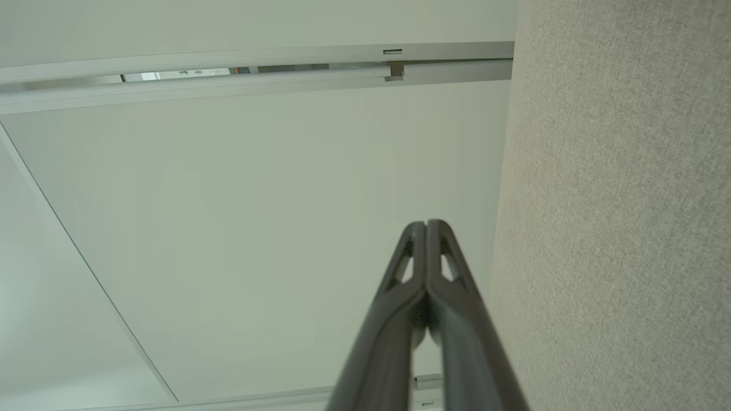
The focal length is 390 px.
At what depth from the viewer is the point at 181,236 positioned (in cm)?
93.3

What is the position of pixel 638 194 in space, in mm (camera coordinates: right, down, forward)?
(148, -6, 193)

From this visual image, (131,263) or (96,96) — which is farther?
(131,263)

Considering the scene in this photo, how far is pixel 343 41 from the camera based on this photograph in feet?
2.328

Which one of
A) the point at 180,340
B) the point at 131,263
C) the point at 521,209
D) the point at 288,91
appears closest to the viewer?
the point at 521,209

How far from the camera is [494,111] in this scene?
76.4 cm

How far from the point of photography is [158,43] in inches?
28.44

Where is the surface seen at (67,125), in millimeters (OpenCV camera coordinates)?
(-567, -153, 790)

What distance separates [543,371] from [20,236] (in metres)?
1.106

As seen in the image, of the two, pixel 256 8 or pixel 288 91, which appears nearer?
pixel 256 8

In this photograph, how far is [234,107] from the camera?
0.773 m

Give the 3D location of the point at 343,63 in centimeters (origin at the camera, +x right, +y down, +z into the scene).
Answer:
(-4.0, -27.0, 73.8)

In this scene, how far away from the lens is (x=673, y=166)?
0.547 ft

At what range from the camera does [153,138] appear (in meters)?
0.805

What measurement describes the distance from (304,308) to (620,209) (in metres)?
0.956

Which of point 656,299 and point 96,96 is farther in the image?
point 96,96

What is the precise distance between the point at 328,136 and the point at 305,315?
1.747 feet

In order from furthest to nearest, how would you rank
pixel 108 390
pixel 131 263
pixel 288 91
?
pixel 108 390, pixel 131 263, pixel 288 91

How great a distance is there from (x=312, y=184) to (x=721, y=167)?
773 mm

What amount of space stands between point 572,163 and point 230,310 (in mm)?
1000

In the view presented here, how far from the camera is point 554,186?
0.290 meters

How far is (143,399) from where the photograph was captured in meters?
1.285

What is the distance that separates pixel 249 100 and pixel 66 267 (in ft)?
2.067
